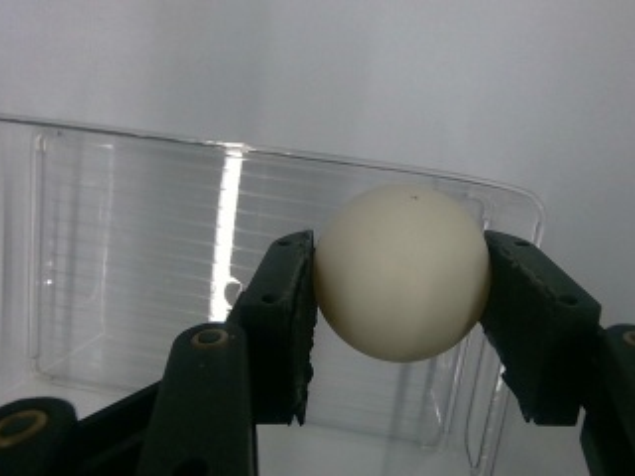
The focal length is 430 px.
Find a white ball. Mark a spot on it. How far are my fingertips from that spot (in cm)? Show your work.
Where the fingertips would meet: at (397, 266), depth: about 11.4 cm
White ball: at (399, 252), depth: about 7.6 cm
Forward = object depth - fingertip depth = 7.6 - 11.4 = -3.8 cm
Right of the fingertips: about -0.3 cm
Down from the fingertips: about -0.5 cm
Total distance = sqrt(forward^2 + right^2 + down^2) = sqrt((-3.8)^2 + (-0.3)^2 + (-0.5)^2) = 3.8 cm
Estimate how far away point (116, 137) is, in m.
0.239
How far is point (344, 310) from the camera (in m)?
0.079
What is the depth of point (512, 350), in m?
0.071
